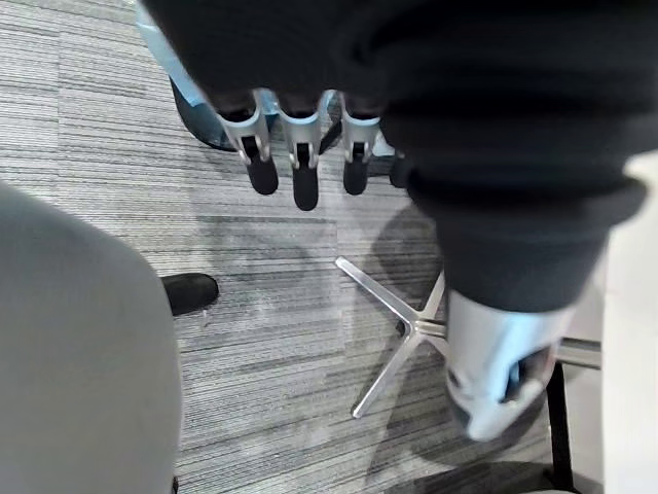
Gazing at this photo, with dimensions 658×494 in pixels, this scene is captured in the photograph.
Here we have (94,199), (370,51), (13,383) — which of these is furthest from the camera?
(94,199)

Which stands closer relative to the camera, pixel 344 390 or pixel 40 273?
pixel 40 273

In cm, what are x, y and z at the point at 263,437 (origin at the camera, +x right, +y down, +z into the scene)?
(-13.7, 33.4, 57.4)

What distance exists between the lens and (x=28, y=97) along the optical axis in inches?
18.56

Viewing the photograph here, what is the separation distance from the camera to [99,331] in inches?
4.73

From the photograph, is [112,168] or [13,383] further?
[112,168]

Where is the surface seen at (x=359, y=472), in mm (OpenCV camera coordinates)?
(44, 449, 647)

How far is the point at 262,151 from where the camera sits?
145mm

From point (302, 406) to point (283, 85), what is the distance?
2.096 feet

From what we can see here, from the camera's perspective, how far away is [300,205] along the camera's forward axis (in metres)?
0.170

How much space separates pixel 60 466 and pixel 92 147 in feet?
1.840

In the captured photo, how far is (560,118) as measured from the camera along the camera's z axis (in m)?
0.044

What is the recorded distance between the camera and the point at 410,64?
49 mm

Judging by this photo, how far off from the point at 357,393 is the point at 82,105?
2.362ft

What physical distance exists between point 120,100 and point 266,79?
2.036ft

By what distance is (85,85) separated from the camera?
505 mm

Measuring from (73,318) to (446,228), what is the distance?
13.1cm

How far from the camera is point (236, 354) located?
0.564 meters

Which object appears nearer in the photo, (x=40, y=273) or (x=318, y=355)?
(x=40, y=273)

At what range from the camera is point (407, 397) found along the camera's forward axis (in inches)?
27.99

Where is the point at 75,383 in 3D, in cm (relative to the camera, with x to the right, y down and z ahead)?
(-9.1, 4.4, 10.7)

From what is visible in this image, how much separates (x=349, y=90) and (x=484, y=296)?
0.160 ft

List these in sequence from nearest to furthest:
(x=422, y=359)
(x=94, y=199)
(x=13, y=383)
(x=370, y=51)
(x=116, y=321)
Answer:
(x=370, y=51), (x=13, y=383), (x=116, y=321), (x=94, y=199), (x=422, y=359)
